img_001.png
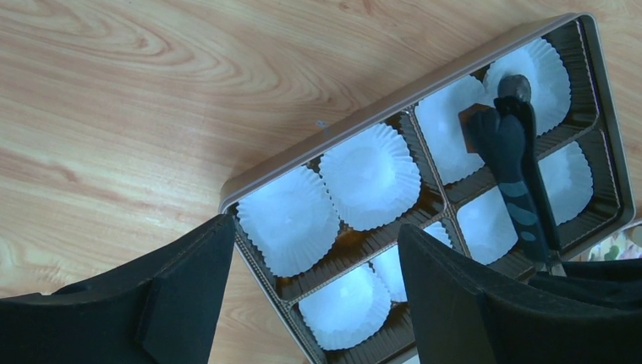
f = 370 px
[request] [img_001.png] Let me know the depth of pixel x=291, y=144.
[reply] 30.7 cm.
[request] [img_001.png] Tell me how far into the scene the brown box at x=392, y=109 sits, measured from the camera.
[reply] I'd say 26.4 cm.
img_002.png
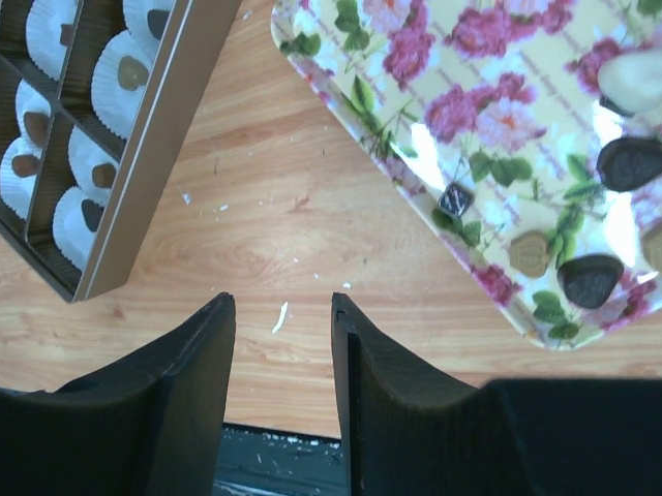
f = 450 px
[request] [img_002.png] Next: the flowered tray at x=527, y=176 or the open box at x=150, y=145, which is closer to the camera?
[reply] Pretty sure it's the flowered tray.
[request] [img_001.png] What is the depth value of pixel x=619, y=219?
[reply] Maybe 33.8 cm.
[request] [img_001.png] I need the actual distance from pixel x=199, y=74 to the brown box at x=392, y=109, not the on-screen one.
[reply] I get 14.8 cm.
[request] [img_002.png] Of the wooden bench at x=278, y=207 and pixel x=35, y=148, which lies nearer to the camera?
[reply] The wooden bench at x=278, y=207 is closer.
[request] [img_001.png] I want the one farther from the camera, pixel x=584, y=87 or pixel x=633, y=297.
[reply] Pixel x=584, y=87 is farther.
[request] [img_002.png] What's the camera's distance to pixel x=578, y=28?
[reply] About 24.8 cm.
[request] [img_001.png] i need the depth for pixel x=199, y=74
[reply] The camera is 27.8 cm from pixel x=199, y=74.
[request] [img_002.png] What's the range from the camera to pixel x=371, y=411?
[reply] Estimated at 6.8 cm.
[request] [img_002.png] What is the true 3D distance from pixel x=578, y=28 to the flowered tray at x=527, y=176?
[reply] roughly 8.3 cm
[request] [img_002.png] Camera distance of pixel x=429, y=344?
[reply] Somewhere near 33.3 cm.
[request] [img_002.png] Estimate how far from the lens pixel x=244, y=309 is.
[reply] It's about 39.6 cm away.
